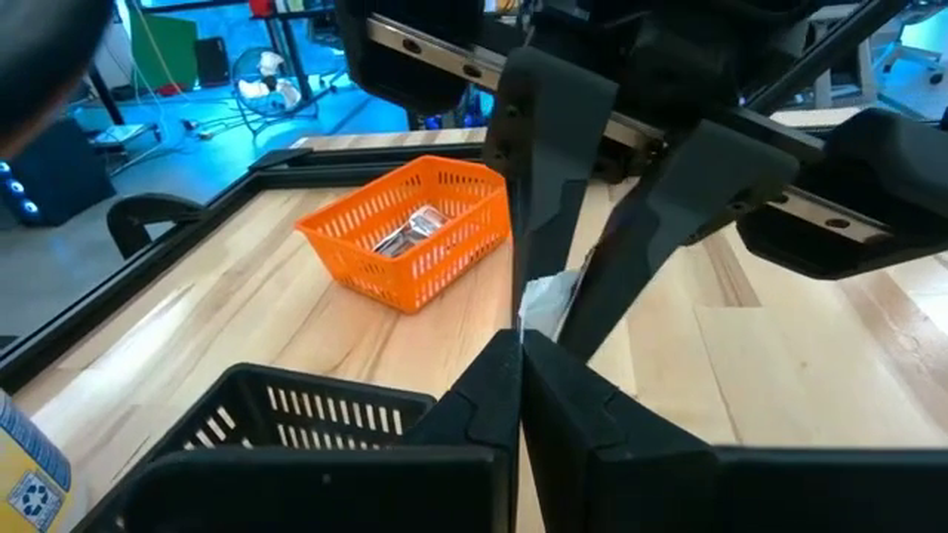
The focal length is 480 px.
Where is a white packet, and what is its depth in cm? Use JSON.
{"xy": [536, 314], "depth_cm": 12.8}
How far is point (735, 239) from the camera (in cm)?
38.9
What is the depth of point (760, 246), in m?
0.16
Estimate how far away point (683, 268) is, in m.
0.36
